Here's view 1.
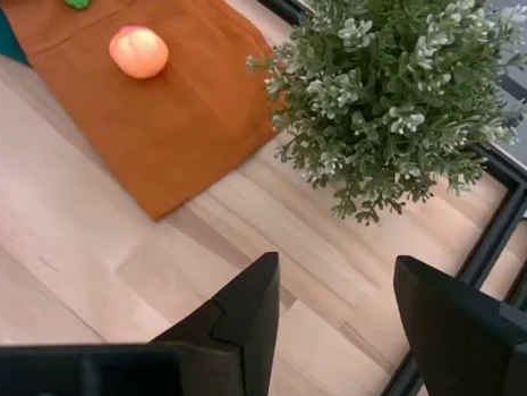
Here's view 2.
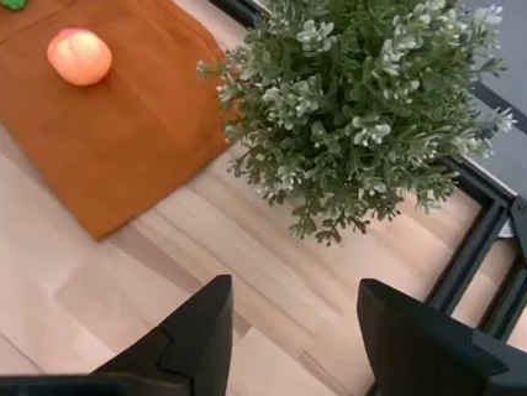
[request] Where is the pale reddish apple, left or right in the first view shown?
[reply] left
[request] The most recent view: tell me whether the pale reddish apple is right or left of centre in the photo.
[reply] left
